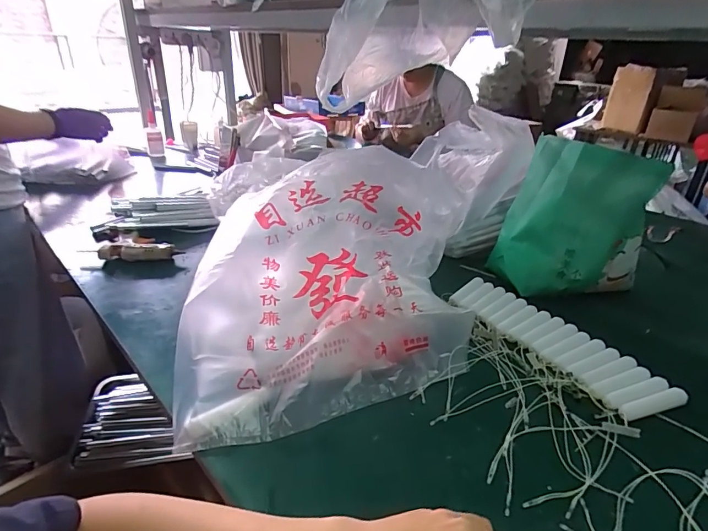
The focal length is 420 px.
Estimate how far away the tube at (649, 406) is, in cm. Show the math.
Edge pixels: (620, 415), (686, 393)
Actual size ~ 7.8 cm
Apparent size = sqrt((686 - 620)**2 + (415 - 393)**2) = 70 px
Depth = focal length * actual size / apparent size = 420 * 7.8 / 70 = 46.8 cm
